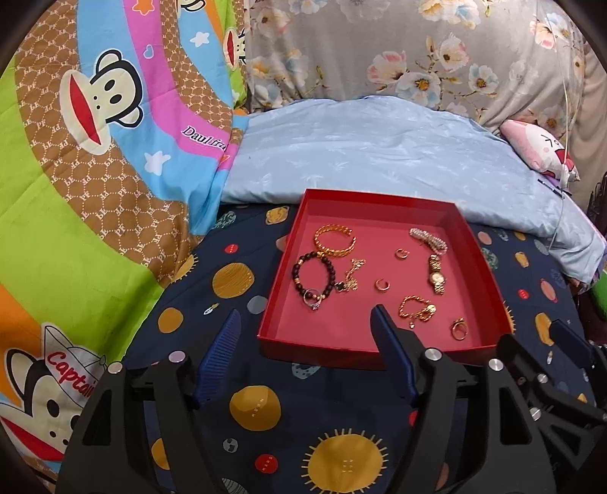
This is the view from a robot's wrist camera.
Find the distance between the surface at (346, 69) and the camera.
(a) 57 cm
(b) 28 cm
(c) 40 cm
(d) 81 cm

(d) 81 cm

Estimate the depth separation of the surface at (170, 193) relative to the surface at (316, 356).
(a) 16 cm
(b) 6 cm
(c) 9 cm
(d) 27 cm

(a) 16 cm

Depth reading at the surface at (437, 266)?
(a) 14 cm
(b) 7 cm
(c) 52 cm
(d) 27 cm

(d) 27 cm

